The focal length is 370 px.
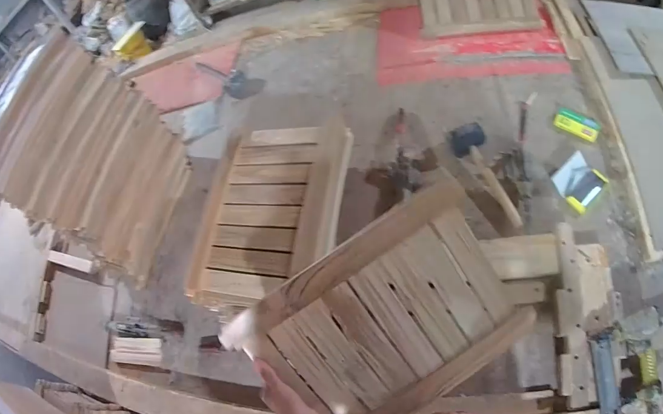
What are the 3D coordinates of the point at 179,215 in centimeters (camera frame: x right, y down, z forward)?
(-49.8, 2.6, 114.7)

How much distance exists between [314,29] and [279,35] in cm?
15.6

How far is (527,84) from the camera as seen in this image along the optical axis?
96.8 cm

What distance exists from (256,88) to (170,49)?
681 millimetres

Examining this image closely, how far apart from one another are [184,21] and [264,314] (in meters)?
3.88

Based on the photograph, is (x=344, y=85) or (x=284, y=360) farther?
(x=344, y=85)

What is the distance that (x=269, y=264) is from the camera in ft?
2.41

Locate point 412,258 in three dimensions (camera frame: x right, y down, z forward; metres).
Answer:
(0.121, 0.078, 0.551)

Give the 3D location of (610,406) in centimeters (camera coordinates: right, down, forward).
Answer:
(52.7, 39.4, 49.5)

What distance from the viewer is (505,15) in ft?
3.45

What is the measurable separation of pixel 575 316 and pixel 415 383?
0.38m

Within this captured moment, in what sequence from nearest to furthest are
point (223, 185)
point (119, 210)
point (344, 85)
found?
1. point (223, 185)
2. point (119, 210)
3. point (344, 85)

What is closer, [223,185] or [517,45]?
[223,185]

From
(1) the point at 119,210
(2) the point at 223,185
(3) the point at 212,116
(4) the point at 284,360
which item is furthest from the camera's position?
(3) the point at 212,116

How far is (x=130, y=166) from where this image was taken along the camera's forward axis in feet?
3.25

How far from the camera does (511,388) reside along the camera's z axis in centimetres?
65.1

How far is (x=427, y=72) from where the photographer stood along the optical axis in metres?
1.11

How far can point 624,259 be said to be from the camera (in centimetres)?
66.4

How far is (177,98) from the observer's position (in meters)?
1.44

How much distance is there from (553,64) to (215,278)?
3.769 ft

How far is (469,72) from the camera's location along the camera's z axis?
1.06 metres

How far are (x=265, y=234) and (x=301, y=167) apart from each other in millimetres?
165

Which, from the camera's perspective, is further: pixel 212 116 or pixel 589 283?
pixel 212 116
